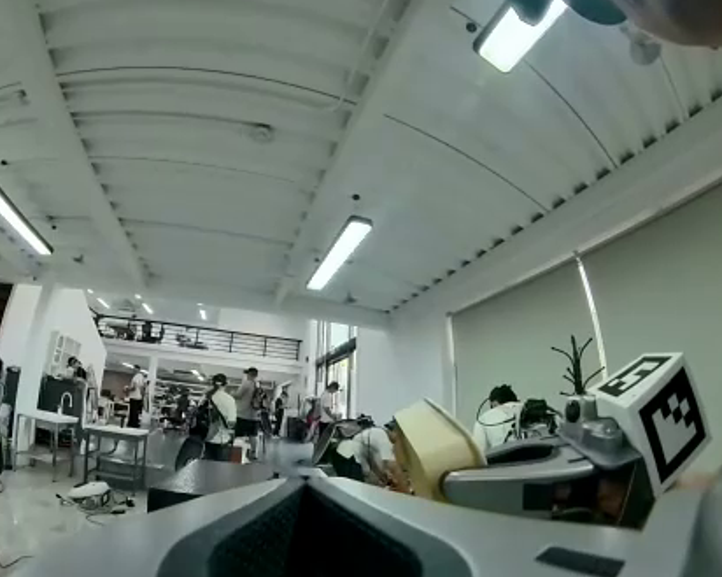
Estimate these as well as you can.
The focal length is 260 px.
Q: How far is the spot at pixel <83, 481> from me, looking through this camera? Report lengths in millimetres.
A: I'd say 1393 mm.
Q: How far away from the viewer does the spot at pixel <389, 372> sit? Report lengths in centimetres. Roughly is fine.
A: 402 cm from the camera.
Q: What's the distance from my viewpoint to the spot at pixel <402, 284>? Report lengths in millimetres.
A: About 3510 mm.
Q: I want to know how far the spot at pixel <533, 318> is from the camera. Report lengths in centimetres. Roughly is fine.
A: 253 cm.
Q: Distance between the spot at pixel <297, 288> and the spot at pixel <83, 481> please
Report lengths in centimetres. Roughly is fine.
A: It's about 367 cm.
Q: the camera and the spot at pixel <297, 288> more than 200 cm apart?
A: Yes
